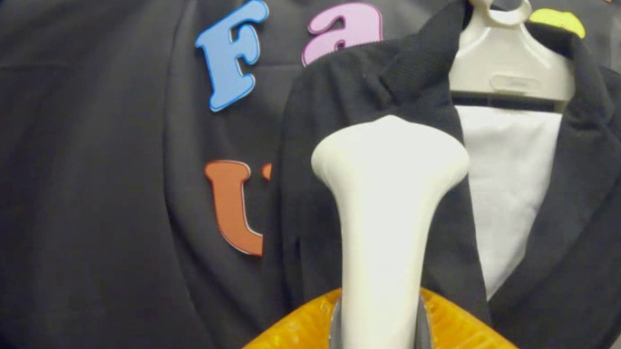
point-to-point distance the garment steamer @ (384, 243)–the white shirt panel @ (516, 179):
0.147 metres
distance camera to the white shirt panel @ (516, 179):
0.184 metres
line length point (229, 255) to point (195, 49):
0.713 metres
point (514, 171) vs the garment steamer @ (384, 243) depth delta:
0.070 metres
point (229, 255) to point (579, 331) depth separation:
0.655 metres
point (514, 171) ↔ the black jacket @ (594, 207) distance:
0.083 metres
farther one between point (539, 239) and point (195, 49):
point (195, 49)
